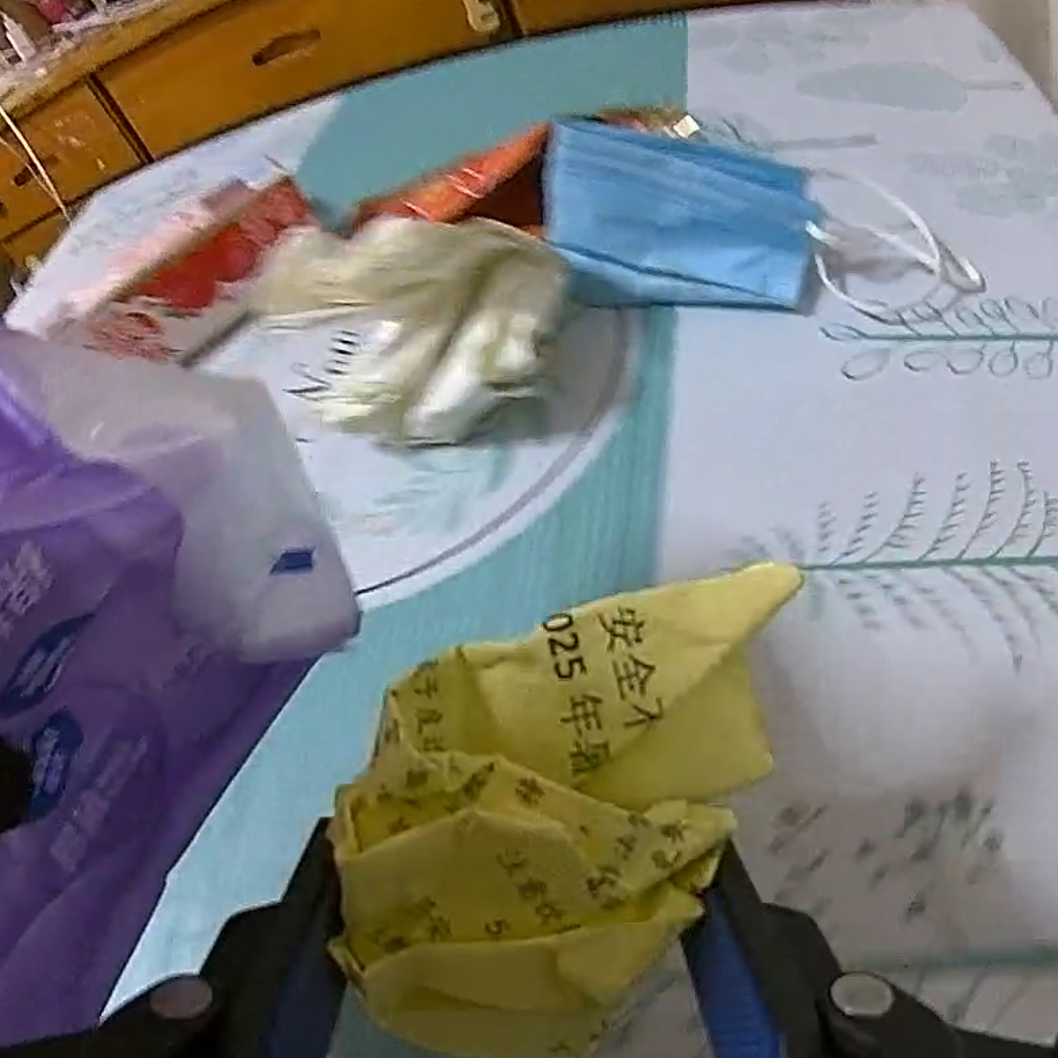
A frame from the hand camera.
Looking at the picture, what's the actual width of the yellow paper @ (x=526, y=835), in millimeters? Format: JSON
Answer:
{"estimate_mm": 47}
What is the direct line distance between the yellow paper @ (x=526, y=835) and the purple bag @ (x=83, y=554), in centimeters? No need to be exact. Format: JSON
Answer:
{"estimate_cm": 8}
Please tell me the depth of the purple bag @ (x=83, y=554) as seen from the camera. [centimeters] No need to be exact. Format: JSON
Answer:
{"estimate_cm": 11}
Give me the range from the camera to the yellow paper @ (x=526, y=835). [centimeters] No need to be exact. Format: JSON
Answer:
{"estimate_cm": 10}
